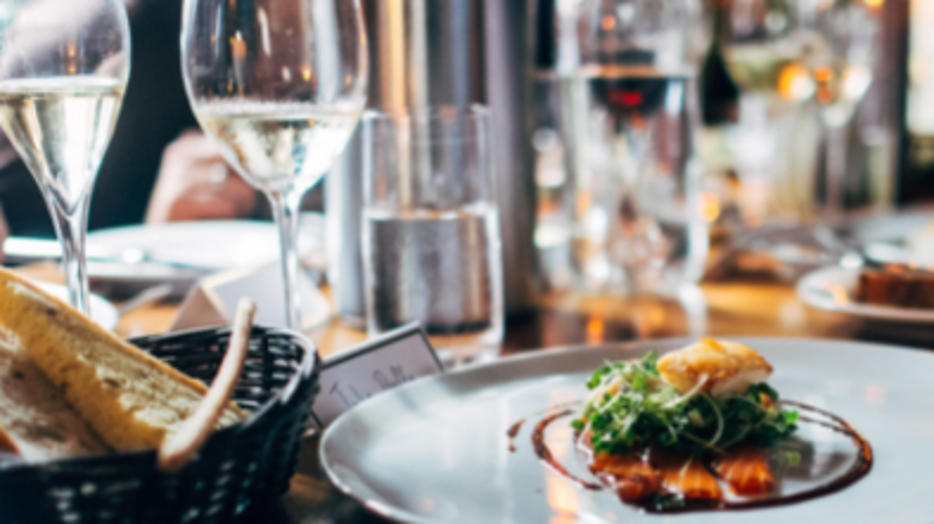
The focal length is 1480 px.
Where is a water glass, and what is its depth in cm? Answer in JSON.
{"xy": [434, 231], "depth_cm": 82.0}
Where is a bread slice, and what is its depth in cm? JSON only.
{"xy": [93, 366], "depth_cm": 54.7}
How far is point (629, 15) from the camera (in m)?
1.110
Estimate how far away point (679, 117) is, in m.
1.121
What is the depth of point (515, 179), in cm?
97.4
